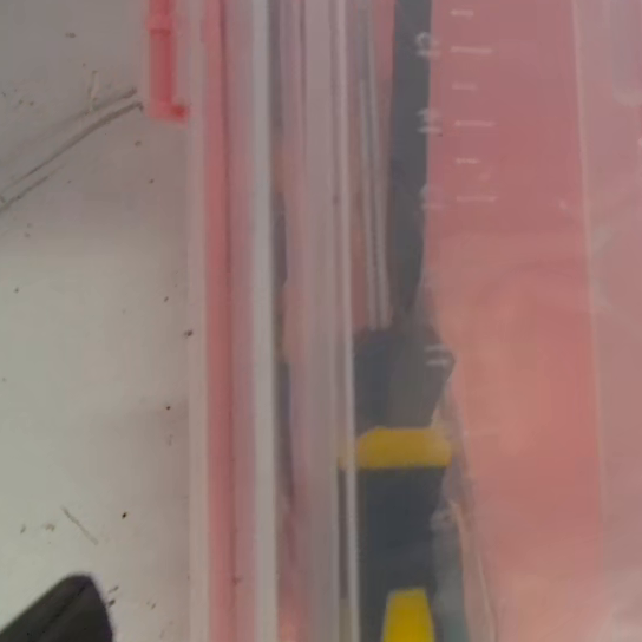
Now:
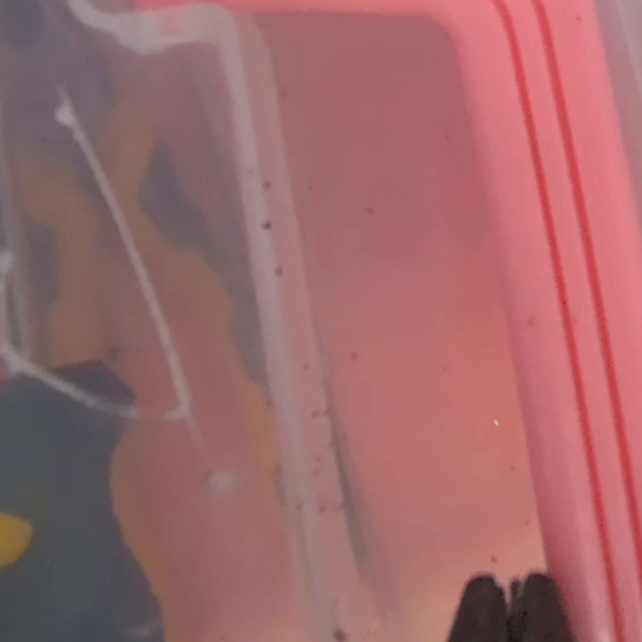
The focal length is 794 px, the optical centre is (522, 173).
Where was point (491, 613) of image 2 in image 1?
on the gripper
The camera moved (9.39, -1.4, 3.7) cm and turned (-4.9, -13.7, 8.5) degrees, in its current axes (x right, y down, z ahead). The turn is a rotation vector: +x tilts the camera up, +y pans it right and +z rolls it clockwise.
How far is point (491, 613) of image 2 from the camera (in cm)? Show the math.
Match in image 1: it moves with the camera, so can't triangulate
Depth by eye ~ 8.6 cm
